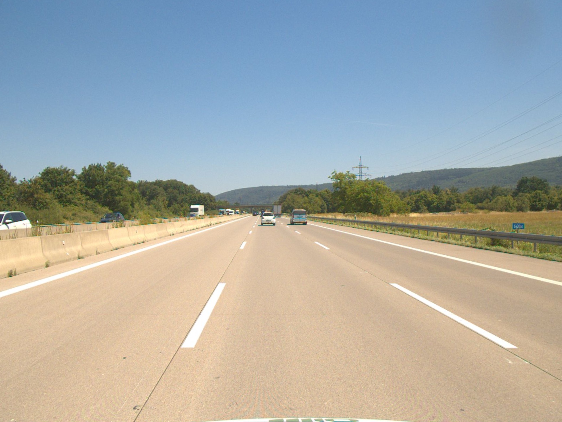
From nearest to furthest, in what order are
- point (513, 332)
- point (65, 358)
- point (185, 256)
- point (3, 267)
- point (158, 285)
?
point (65, 358)
point (513, 332)
point (158, 285)
point (3, 267)
point (185, 256)

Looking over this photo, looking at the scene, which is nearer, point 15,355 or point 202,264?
point 15,355

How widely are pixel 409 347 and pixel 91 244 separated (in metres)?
16.3

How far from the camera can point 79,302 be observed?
9659 mm

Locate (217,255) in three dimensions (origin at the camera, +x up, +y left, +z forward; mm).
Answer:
(-1503, 2230, 20043)

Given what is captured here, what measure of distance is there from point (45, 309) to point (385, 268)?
9.24 metres

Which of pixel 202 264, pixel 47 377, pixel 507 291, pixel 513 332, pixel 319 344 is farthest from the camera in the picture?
pixel 202 264

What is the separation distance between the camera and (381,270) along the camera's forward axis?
15076mm

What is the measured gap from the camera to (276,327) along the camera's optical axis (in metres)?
7.65

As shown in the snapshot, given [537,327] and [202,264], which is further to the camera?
[202,264]

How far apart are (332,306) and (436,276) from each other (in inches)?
210

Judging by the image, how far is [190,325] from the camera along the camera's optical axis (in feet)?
25.7

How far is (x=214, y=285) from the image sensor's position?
39.4ft

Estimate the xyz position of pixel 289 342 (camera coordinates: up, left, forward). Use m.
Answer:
(-1.49, -0.10, 6.77)

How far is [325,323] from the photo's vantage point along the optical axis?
26.0 feet

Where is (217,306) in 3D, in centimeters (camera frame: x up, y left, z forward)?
(-150, 104, 939)

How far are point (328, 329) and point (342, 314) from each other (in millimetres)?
1174

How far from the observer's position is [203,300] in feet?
32.6

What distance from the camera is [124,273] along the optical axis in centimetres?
1441

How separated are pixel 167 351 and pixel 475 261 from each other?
13705 millimetres

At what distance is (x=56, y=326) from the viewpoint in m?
7.72

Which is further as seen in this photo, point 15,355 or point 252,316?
point 252,316

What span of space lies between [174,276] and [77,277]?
2249 millimetres
